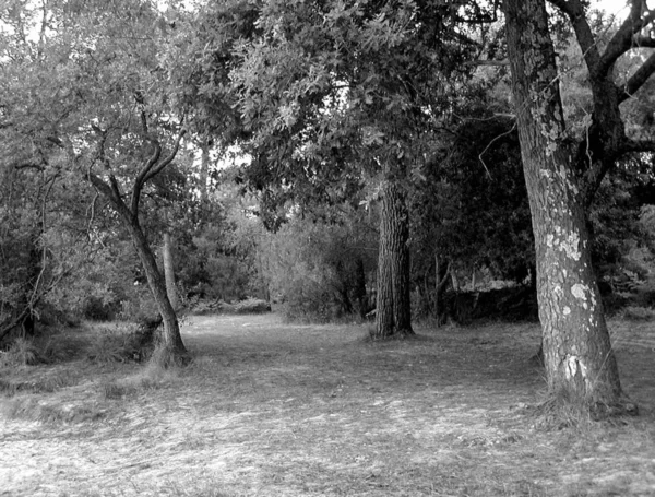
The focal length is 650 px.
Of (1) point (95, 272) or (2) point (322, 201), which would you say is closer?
(2) point (322, 201)

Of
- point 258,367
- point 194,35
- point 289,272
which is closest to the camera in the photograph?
point 194,35

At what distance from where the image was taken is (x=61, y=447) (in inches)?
292

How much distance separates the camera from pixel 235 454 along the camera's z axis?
604 cm

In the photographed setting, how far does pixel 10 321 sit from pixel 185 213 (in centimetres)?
423

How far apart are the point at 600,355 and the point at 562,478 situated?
191 centimetres

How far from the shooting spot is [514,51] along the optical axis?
7074 millimetres

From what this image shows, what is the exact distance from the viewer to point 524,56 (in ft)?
23.0

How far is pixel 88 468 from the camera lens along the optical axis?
6332mm

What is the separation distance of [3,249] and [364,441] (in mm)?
10006

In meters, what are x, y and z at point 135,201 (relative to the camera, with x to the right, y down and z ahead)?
(-3.61, -0.88, 12.20)

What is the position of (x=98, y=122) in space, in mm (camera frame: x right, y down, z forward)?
(-3747, -2057, 10609)

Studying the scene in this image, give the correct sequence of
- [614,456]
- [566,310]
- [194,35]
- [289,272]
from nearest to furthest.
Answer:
[614,456] < [566,310] < [194,35] < [289,272]

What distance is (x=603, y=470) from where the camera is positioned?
4762 millimetres

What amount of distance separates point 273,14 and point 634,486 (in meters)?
5.35

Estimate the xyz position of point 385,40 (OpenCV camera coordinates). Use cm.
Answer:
(57, -202, 630)

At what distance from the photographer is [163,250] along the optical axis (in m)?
27.2

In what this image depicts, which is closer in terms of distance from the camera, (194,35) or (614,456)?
(614,456)

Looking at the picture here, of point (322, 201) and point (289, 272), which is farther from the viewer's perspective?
point (289, 272)

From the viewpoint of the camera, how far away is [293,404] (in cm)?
830

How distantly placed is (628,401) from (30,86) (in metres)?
8.79

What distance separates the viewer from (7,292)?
12805 mm

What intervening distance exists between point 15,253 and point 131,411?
20.9 ft
